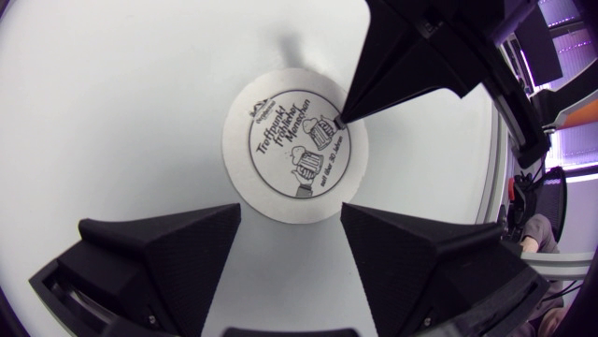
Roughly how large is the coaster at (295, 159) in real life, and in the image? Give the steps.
True size ~ 10.1 cm
Edges: (255, 81), (334, 213)
Apparent size = sqrt((334 - 255)**2 + (213 - 81)**2) = 154 px
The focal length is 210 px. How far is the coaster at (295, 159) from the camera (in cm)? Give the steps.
Depth = focal length * true size / apparent size = 210 * 10.1 / 154 = 13.8 cm
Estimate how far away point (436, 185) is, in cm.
17.8
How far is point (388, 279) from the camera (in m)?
0.065
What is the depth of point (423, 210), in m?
0.168
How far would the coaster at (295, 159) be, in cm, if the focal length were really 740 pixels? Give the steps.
Depth = focal length * true size / apparent size = 740 * 10.1 / 154 = 48.5 cm
